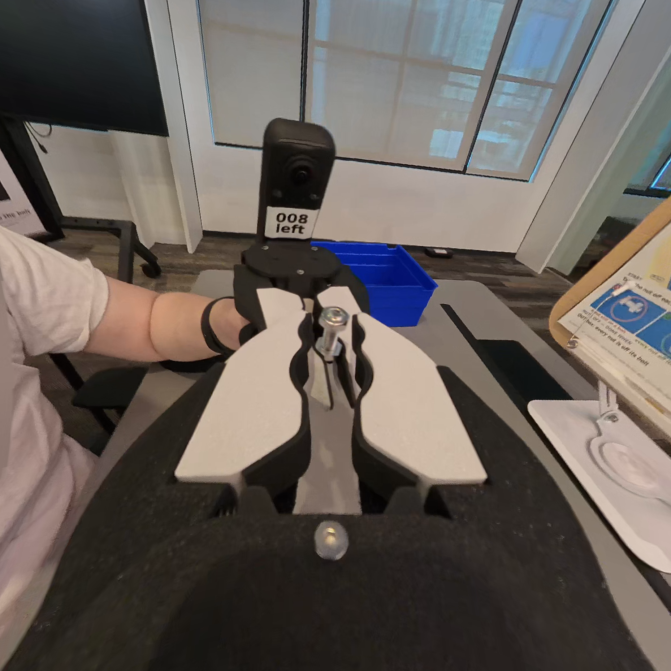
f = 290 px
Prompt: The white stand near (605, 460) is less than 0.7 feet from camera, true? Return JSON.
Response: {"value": false}

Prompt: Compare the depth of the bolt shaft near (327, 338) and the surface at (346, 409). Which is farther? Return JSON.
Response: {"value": "surface at (346, 409)"}

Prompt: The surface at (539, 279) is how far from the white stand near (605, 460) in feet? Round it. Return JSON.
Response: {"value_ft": 10}

